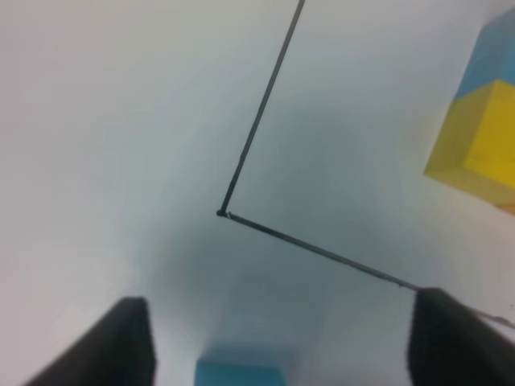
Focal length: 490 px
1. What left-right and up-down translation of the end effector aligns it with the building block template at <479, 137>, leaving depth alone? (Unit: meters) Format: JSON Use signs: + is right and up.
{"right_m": 0.091, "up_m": 0.017}
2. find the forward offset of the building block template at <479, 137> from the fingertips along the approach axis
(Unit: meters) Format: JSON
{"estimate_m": 0.094}
